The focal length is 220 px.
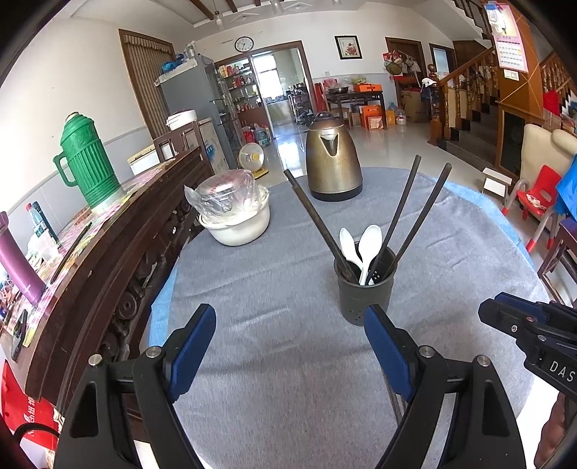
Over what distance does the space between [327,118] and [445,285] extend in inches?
17.93

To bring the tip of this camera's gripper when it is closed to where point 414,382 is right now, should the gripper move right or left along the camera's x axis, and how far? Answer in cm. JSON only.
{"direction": "right", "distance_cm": 4.5}

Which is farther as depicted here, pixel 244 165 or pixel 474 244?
pixel 244 165

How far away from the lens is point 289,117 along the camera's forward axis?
4154mm

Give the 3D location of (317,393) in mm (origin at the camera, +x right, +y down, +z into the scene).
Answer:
(38, 186, 236)

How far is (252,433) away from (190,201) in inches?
17.75

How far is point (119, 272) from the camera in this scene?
35.0cm

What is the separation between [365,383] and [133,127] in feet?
8.09

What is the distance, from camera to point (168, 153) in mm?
1333

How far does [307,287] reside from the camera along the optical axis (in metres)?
0.38

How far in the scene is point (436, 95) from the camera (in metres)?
1.85

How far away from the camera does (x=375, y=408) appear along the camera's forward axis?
200mm

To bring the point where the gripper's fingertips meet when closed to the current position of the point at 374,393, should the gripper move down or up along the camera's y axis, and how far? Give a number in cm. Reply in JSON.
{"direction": "down", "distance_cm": 14.6}

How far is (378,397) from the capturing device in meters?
0.21

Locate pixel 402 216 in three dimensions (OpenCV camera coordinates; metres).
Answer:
(0.264, -0.071, 0.459)

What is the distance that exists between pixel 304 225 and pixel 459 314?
15.00 inches

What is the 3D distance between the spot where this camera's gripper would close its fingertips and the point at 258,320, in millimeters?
237

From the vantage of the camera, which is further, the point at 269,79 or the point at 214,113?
the point at 269,79

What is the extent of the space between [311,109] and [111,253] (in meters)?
4.79

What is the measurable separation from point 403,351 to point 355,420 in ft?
0.69

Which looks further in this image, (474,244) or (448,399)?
(474,244)

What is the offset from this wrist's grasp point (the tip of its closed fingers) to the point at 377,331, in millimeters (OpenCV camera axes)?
(42, 4, -39)

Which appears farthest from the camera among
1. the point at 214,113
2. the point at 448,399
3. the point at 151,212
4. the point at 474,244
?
the point at 214,113

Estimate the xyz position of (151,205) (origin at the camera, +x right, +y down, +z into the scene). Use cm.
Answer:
(-35.4, -11.0, 48.8)

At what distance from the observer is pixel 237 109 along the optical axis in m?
3.60

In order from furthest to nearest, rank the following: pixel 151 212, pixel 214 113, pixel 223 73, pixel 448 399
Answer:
pixel 223 73 → pixel 214 113 → pixel 151 212 → pixel 448 399

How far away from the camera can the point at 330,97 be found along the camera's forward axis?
130.59 inches
